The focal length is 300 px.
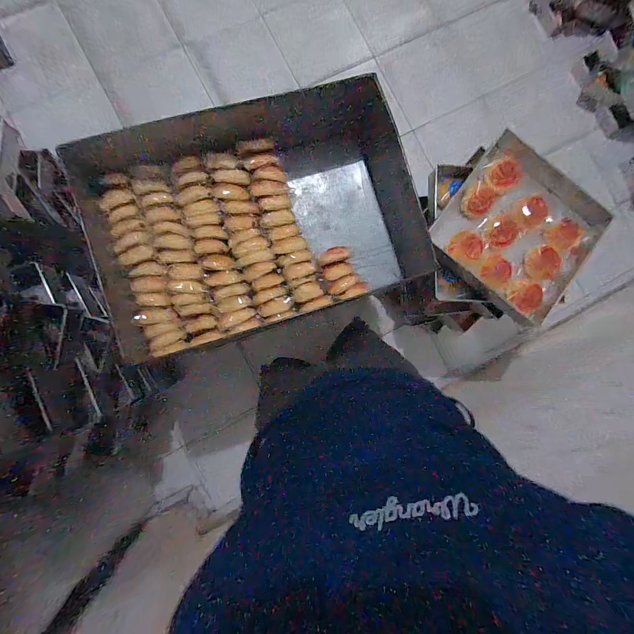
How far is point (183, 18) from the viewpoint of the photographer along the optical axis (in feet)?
4.388

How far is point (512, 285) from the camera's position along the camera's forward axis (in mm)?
895

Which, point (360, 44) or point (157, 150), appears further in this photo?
point (360, 44)

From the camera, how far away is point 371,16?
4.501 ft

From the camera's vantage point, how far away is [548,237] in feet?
2.922

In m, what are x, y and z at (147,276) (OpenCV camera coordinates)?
(-0.430, -0.103, 0.758)

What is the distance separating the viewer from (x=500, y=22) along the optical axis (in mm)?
1308

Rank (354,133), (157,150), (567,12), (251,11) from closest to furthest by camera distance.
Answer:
1. (157,150)
2. (354,133)
3. (567,12)
4. (251,11)

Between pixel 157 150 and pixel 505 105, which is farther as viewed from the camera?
pixel 505 105

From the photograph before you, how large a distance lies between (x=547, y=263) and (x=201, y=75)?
5.308 ft

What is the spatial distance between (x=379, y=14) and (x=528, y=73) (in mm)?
714

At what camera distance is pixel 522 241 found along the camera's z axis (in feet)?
2.905

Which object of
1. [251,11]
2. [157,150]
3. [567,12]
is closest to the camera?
[157,150]

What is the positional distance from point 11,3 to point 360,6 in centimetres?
146.4

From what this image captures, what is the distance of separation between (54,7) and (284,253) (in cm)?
163.1

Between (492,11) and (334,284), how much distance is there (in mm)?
1504

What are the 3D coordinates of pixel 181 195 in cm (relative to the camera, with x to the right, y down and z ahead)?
(-35.2, -31.6, 77.8)

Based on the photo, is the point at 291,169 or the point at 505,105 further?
the point at 505,105

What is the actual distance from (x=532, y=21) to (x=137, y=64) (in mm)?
1747

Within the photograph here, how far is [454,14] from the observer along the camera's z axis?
4.396ft

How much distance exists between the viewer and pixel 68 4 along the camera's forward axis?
4.250ft

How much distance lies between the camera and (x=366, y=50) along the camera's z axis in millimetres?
1418

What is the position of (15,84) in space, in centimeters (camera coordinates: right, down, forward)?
(-127.4, -98.5, 126.4)
